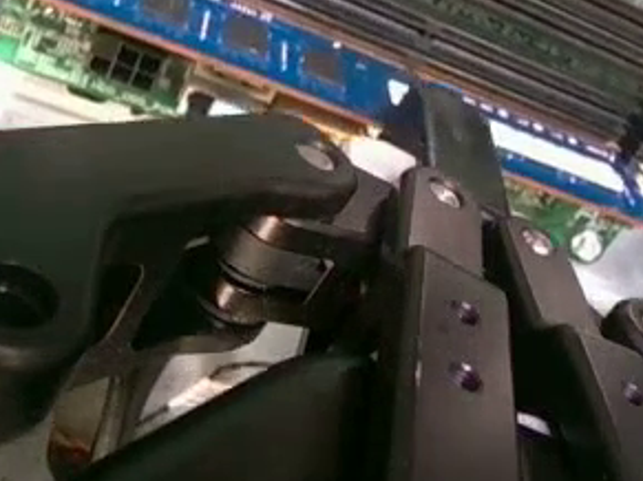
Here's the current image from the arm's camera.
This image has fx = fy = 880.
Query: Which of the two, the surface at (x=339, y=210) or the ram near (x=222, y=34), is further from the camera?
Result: The ram near (x=222, y=34)
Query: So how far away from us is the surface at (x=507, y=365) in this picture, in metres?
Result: Roughly 0.089 metres
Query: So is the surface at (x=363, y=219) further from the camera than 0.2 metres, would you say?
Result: No
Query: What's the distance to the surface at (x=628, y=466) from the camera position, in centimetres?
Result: Roughly 8.1 centimetres
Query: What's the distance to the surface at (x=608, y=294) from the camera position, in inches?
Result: Roughly 9.6 inches
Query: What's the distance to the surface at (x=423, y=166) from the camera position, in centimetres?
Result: Roughly 12.9 centimetres
